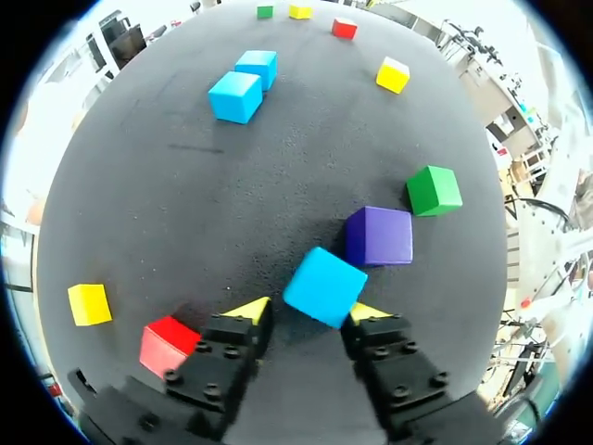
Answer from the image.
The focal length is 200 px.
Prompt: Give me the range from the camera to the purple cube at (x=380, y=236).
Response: It's about 9.5 centimetres away.

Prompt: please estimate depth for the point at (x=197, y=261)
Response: 10.7 centimetres from the camera.

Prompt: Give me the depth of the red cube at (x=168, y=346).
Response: About 6.7 centimetres.

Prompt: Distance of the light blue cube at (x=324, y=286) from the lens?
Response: The depth is 8.4 centimetres.

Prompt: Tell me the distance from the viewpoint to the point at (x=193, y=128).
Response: 12.6 centimetres.

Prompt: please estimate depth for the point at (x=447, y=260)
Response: 13.2 centimetres.

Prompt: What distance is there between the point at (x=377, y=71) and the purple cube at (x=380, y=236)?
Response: Roughly 22.3 centimetres in a straight line.

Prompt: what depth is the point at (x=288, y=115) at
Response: Maybe 13.9 centimetres.

